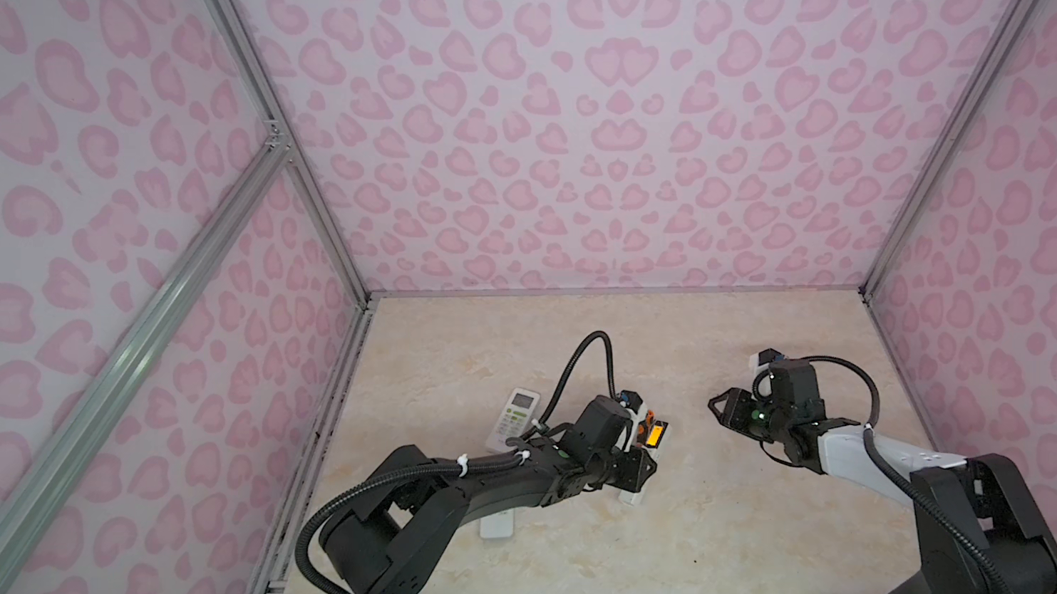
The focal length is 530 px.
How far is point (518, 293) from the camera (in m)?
1.25
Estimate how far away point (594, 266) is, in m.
1.21
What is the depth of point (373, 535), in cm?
48.0
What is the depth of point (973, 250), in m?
0.96
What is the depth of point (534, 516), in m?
0.90
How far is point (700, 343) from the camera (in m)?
1.14
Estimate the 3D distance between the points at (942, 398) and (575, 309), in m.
0.76
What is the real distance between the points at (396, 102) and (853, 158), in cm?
84.6
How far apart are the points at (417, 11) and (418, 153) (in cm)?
24.1
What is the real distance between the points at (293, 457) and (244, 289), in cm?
33.4
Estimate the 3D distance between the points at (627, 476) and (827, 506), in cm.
38.1
